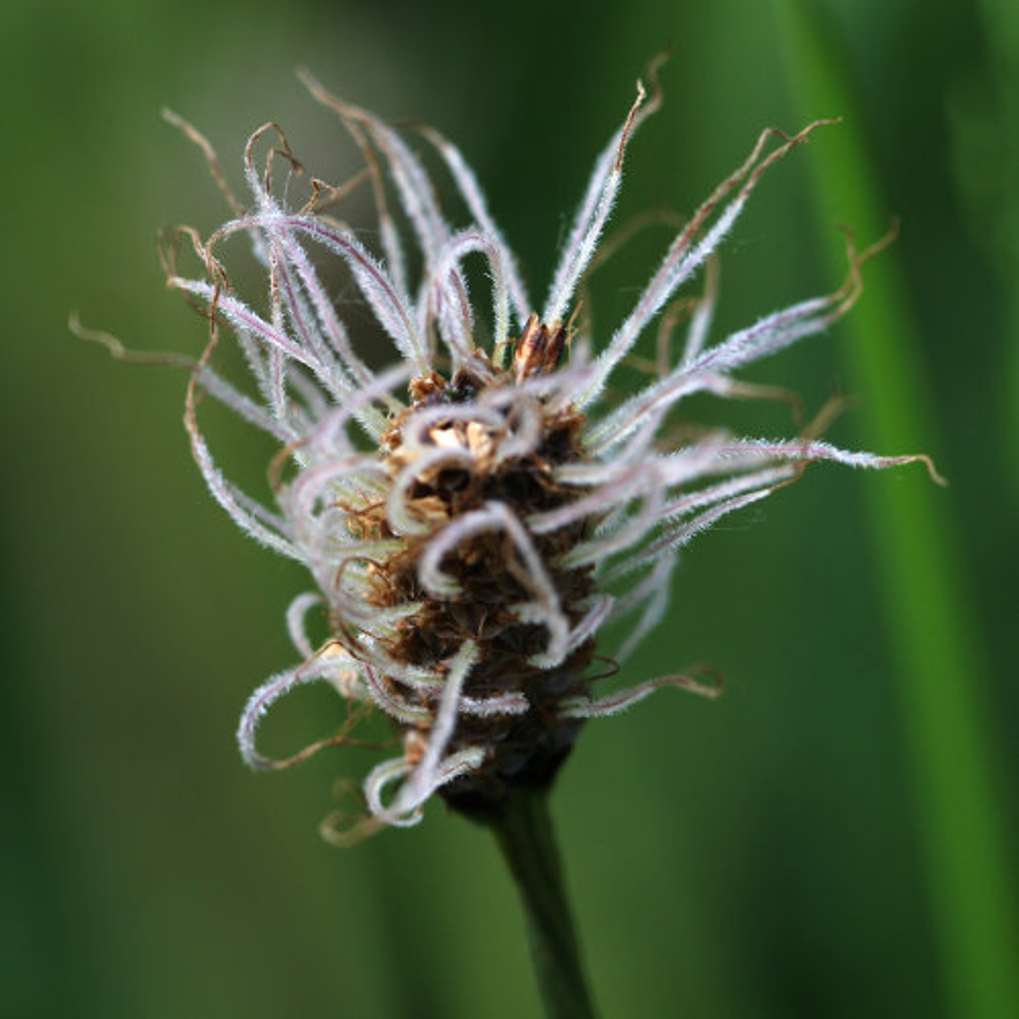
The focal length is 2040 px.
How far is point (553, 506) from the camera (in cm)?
4.5
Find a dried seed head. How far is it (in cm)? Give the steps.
Location: (479, 461)
Endpoints: (455, 149), (461, 810)
Apparent size = √((461 − 455)² + (810 − 149)²) = 661 px
True size ≈ 1.5 cm
Depth = focal length × true size ÷ apparent size = 2040 × 1.5 ÷ 661 = 4.6 cm
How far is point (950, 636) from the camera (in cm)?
5.9
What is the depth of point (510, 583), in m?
0.045
